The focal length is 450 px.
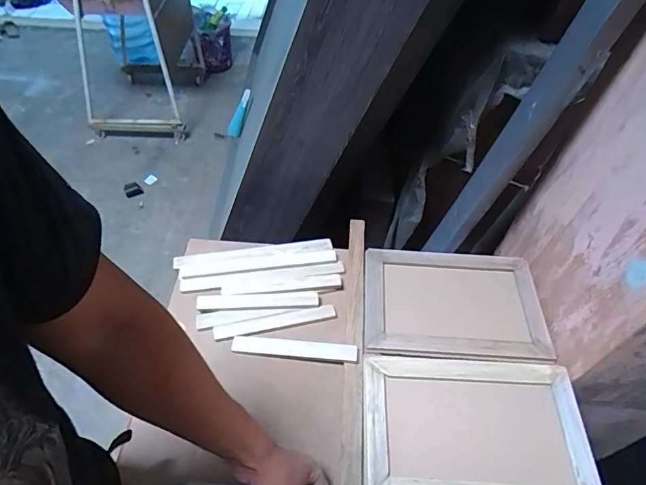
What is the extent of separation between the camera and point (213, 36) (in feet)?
8.25

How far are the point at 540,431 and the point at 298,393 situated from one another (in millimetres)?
346

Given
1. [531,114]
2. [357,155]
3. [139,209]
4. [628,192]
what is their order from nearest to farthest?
[628,192], [531,114], [357,155], [139,209]

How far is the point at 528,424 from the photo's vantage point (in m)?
0.62

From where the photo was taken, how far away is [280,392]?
68.2cm

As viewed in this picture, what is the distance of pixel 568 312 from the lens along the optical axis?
709 mm

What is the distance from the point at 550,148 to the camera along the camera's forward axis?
901 mm

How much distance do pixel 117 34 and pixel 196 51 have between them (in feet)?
1.42

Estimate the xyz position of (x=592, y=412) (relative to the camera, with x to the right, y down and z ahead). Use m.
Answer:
(0.458, 0.290, 0.762)

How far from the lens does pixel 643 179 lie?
57.7cm

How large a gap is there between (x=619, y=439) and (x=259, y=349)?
646 mm

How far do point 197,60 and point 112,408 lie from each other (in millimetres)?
2456

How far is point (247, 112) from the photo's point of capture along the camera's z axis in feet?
6.77

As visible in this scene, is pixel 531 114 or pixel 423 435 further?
pixel 531 114

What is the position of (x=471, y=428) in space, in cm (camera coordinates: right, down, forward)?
(20.9, 26.3, 62.7)

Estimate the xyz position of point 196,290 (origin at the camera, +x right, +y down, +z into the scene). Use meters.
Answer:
(-0.222, 0.085, 0.777)

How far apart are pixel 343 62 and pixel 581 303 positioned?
0.50 metres

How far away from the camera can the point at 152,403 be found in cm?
42.4

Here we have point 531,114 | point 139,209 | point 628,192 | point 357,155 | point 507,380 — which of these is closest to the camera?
point 628,192

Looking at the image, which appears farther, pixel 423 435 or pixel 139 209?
pixel 139 209

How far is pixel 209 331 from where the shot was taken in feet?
2.41

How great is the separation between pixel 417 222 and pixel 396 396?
56.1 cm
